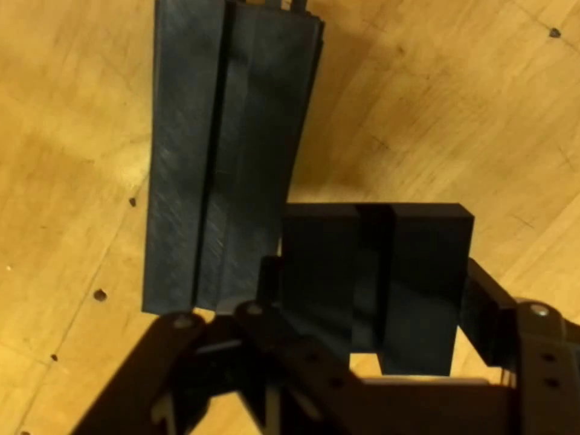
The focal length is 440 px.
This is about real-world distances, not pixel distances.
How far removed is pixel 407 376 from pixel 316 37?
0.138m

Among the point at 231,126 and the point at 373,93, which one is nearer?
the point at 231,126

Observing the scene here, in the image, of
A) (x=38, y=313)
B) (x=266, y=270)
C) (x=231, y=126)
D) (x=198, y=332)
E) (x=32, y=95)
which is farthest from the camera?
(x=38, y=313)

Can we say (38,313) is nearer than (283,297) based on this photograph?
No

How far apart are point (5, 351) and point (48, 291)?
0.230 ft

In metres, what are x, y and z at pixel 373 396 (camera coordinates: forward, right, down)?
(0.079, 0.015, 0.032)

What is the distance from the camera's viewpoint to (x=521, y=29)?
0.240 m

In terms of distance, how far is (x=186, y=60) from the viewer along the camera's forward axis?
0.184 metres

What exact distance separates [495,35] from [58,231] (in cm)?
29.2

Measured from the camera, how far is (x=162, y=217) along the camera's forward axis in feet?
0.688

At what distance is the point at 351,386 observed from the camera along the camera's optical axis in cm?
8.4

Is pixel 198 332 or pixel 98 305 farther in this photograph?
pixel 98 305

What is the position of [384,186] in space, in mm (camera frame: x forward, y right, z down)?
(275, 58, -19)

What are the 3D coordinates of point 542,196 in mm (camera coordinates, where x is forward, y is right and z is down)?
(272, 154, -13)

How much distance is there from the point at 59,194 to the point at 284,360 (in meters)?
0.247

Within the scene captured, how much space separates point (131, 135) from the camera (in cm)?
27.0

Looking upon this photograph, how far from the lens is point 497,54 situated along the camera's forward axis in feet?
0.803

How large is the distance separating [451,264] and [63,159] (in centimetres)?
24.0

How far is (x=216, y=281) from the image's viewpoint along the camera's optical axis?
0.223m

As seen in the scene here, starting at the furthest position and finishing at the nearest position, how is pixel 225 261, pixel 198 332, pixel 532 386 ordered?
pixel 225 261
pixel 198 332
pixel 532 386

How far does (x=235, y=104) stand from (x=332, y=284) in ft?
0.293

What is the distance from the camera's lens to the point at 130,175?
0.279 m

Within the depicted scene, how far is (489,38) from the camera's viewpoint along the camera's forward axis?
242 mm
